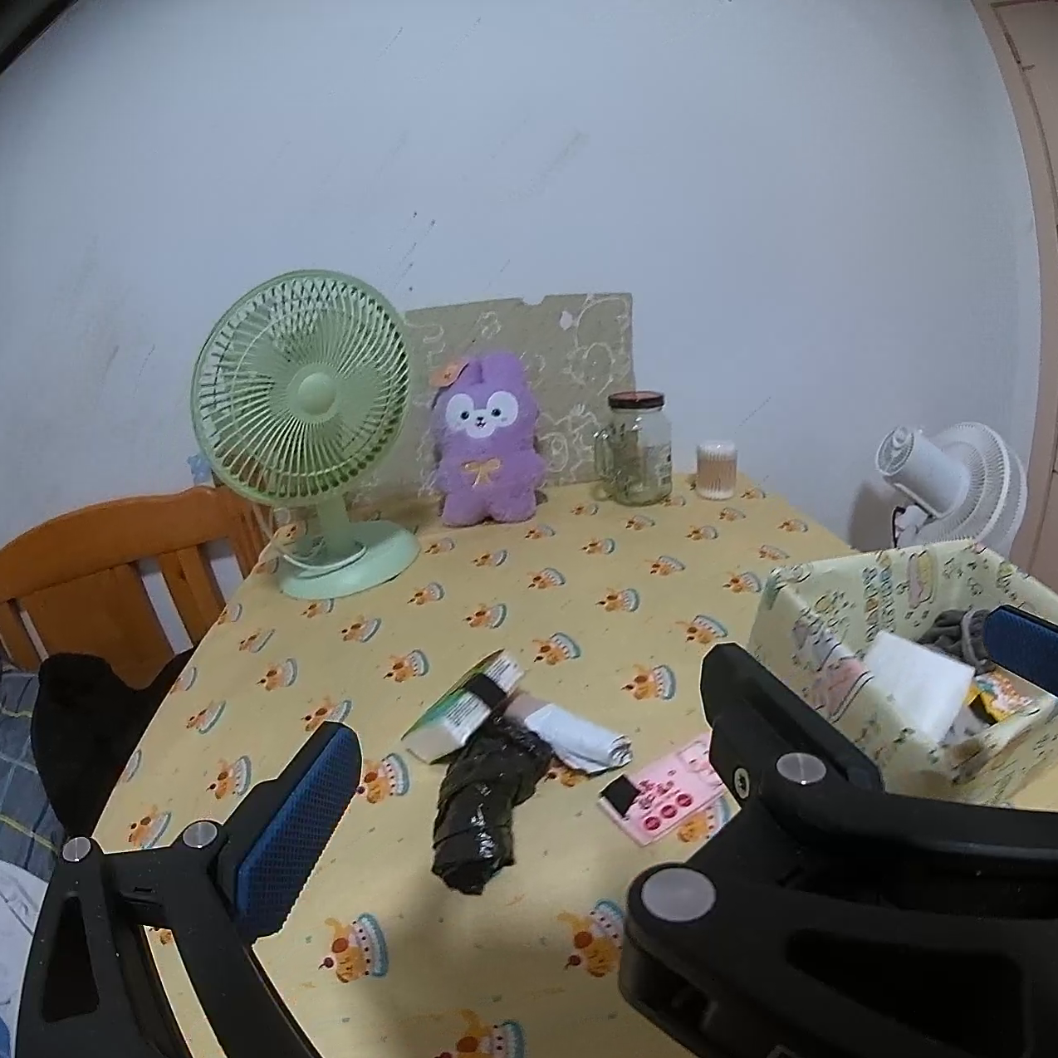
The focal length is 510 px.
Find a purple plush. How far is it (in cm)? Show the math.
Pixel: (491, 470)
Edge pixels: (437, 442), (534, 435)
Span in the image = √((534 - 437)² + (442 - 435)²) = 97 px
Physical span ≈ 12.5 cm
Depth = focal length × physical span / span in the image = 510 × 12.5 / 97 = 65.7 cm
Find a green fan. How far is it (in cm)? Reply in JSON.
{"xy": [297, 395], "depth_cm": 37.1}
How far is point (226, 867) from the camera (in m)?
0.062
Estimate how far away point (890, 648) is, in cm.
26.2
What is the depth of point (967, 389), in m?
0.803
